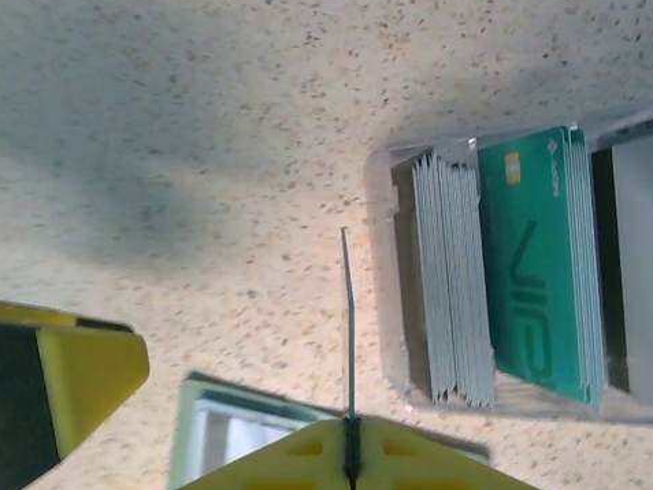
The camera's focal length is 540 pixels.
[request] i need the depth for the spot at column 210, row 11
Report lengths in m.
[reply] 0.271 m
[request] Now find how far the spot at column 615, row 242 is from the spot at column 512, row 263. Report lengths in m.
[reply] 0.036 m
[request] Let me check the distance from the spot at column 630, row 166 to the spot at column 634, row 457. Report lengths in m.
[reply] 0.134 m
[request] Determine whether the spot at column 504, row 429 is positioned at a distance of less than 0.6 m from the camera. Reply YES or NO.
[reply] YES
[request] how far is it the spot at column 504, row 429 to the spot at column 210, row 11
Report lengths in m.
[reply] 0.246 m
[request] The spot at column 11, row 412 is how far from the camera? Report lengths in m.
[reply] 0.137 m
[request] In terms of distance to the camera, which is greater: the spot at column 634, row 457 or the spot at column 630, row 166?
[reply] the spot at column 634, row 457
